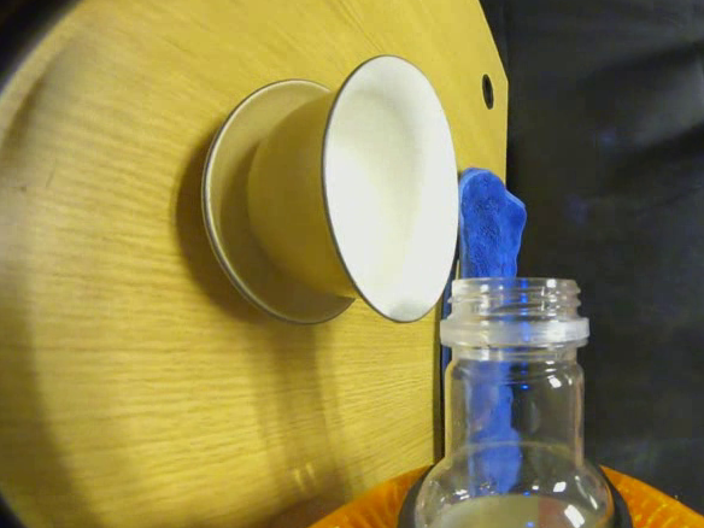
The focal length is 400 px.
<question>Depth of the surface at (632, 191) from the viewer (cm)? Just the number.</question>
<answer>39.2</answer>
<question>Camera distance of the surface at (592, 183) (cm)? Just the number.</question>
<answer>43.5</answer>
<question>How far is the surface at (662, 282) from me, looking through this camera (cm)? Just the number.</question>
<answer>33.9</answer>
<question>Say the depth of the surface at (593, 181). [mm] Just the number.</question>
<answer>435</answer>
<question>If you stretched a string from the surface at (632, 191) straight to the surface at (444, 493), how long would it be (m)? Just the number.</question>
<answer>0.491</answer>
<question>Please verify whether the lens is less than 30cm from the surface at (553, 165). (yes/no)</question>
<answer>no</answer>
